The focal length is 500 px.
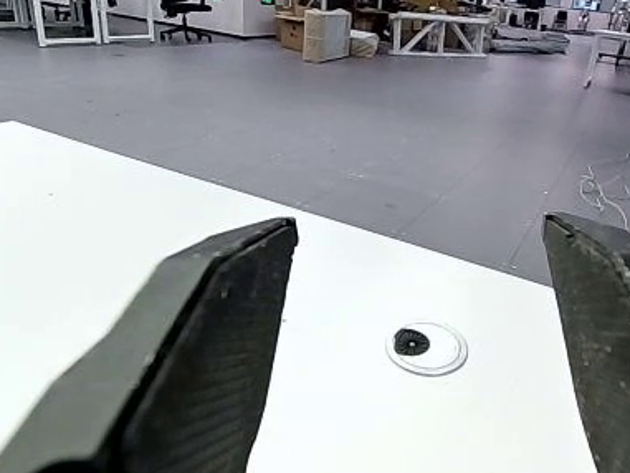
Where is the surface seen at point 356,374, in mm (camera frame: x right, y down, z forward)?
(28, 91, 339)

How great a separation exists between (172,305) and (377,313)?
1.111 ft

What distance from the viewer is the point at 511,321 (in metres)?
0.382

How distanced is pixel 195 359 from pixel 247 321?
16 millimetres

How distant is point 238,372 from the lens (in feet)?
0.262

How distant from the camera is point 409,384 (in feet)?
1.081

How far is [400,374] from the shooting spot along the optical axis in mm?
337

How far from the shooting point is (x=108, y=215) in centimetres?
54.7

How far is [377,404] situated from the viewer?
1.034ft

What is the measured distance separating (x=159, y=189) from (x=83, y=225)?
10.0 centimetres

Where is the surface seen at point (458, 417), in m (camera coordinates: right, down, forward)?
(0.088, 0.111, 0.304)

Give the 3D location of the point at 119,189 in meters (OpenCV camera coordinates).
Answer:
(-0.211, -0.054, 0.603)

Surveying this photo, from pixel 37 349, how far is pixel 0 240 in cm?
17.7

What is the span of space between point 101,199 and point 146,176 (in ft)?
0.238

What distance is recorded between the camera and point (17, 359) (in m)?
0.361

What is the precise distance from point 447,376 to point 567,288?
271 millimetres

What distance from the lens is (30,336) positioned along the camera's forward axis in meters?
0.381

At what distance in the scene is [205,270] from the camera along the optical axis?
0.245ft
